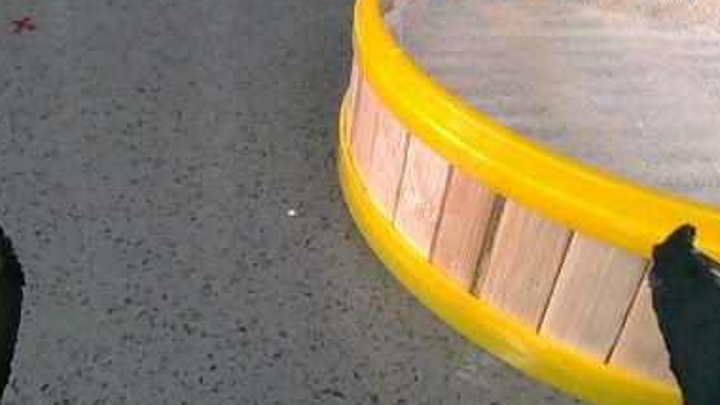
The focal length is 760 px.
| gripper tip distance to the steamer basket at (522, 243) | 0.110 meters |
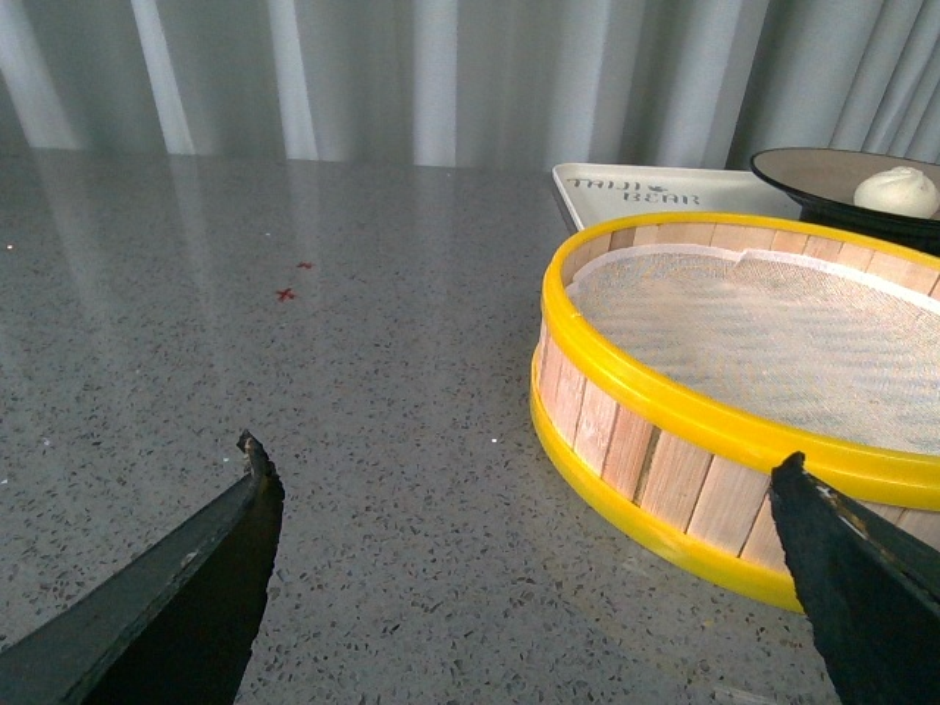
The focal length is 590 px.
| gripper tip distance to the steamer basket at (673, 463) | 0.110 meters |
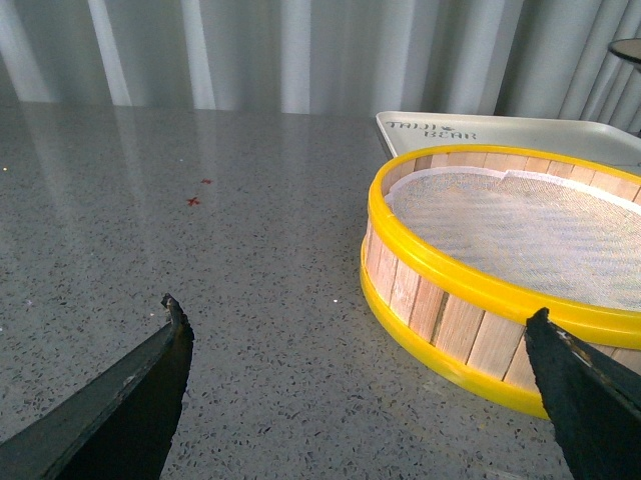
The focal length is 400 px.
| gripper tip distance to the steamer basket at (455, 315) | 0.109 meters |
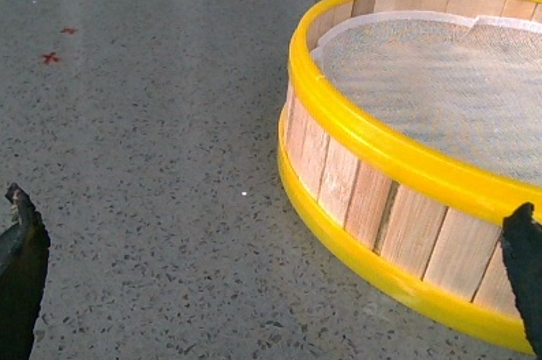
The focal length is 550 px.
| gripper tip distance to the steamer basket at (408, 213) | 0.110 meters |
